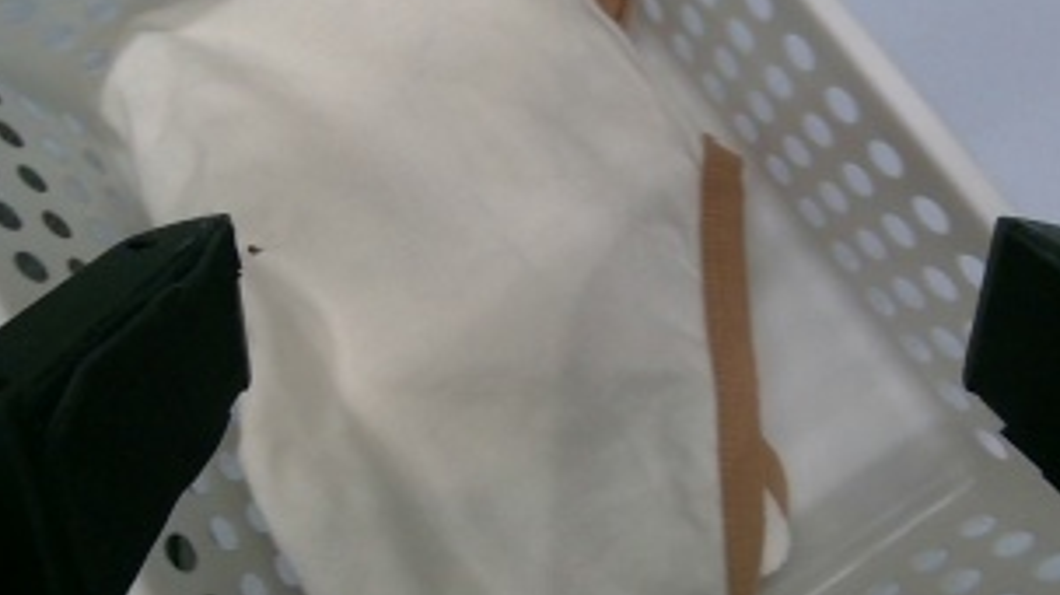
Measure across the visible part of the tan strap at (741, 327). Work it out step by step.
Actual span ≈ 10.4 cm
Edges: (728, 150), (760, 580)
Span in pixels = √((760 - 728)² + (580 - 150)²) = 431 px
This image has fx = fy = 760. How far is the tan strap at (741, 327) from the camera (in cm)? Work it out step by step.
Distance = focal length · actual span / span in pixels = 760 · 10.4 / 431 = 18.3 cm
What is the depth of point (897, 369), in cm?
20.2
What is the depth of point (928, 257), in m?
0.161
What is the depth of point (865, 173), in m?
0.163
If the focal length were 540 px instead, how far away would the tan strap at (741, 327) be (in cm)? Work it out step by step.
Distance = focal length · actual span / span in pixels = 540 · 10.4 / 431 = 13.0 cm
